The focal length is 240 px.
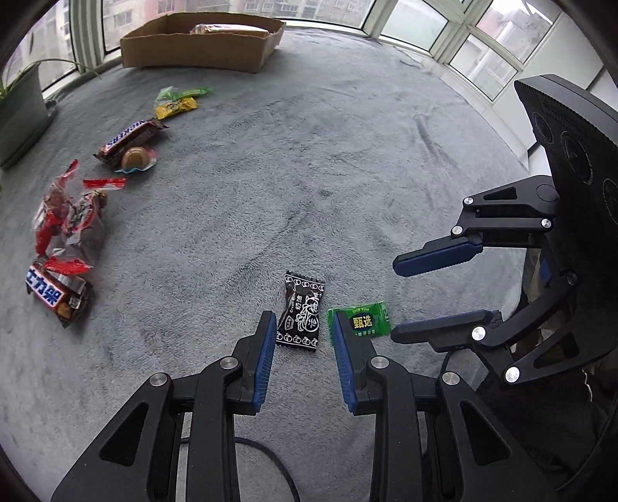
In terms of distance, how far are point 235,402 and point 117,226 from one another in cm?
16.1

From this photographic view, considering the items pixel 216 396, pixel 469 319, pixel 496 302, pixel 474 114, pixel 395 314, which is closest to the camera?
pixel 216 396

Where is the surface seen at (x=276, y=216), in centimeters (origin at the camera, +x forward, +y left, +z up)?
(17.9, 2.2, 3.1)

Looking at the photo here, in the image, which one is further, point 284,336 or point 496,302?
point 496,302

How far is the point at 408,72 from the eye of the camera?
1.521 ft

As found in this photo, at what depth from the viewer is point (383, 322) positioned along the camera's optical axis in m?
0.163

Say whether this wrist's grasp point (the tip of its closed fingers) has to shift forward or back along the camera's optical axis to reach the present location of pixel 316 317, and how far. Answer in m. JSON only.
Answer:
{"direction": "forward", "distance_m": 0.019}

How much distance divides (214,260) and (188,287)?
0.025 meters

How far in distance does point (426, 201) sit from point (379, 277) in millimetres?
121

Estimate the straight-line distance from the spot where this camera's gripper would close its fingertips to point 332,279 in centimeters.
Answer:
4.7

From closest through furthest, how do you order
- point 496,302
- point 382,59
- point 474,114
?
1. point 496,302
2. point 382,59
3. point 474,114

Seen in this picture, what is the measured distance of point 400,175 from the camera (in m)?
0.238

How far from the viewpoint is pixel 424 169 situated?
0.259 m

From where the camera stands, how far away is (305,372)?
13.9 cm

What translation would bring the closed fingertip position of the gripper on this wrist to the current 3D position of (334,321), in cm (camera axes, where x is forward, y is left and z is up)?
(-1.6, -1.5, 0.3)

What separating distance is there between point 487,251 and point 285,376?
0.912 ft

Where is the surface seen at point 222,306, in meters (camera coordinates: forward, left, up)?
(0.143, 0.053, -0.032)

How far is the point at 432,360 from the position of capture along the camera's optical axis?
164 millimetres

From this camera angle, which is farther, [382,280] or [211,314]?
[382,280]

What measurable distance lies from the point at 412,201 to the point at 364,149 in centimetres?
7.8

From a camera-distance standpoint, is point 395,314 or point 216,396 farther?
point 395,314

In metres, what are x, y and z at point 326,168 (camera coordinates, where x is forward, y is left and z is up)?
(0.212, -0.020, 0.083)

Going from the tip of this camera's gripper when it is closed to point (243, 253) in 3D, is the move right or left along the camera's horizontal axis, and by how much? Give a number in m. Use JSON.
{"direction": "left", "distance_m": 0.043}

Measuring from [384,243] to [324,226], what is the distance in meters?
0.054

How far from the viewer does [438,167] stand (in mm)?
273

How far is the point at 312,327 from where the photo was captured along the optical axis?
0.147 meters

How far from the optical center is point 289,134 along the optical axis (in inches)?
8.61
